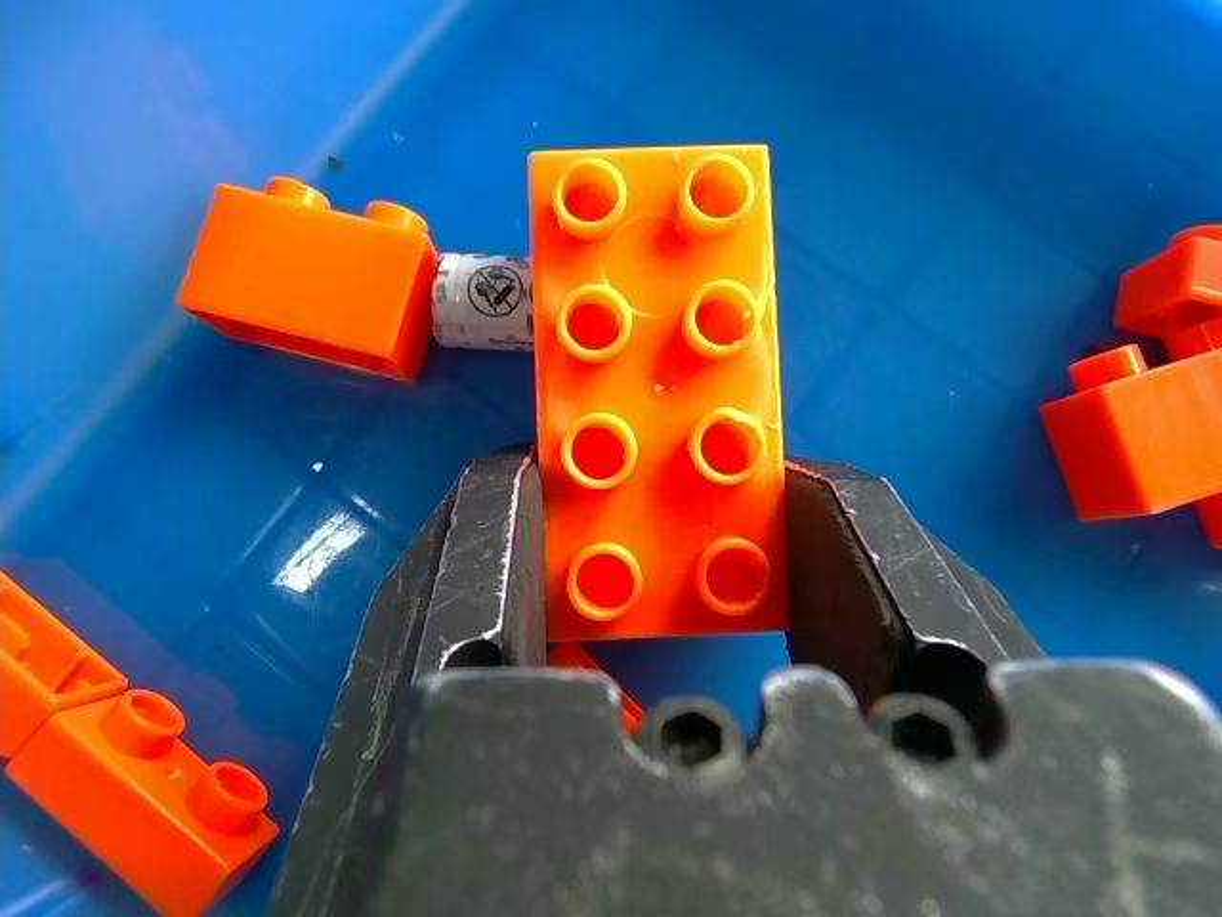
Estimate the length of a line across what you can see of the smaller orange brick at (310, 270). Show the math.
Actual size ≈ 3.5 cm
Endpoints: (198, 241), (431, 302)
Size in pixels = √((431 - 198)² + (302 - 241)²) = 241 px
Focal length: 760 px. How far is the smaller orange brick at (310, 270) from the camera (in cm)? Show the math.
Distance = focal length × actual size / size in pixels = 760 × 3.5 / 241 = 11.0 cm
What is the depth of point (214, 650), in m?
0.117
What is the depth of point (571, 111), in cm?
14.0
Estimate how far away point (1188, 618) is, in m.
0.126
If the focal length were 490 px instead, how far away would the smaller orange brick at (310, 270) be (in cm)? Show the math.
Distance = focal length × actual size / size in pixels = 490 × 3.5 / 241 = 7.1 cm
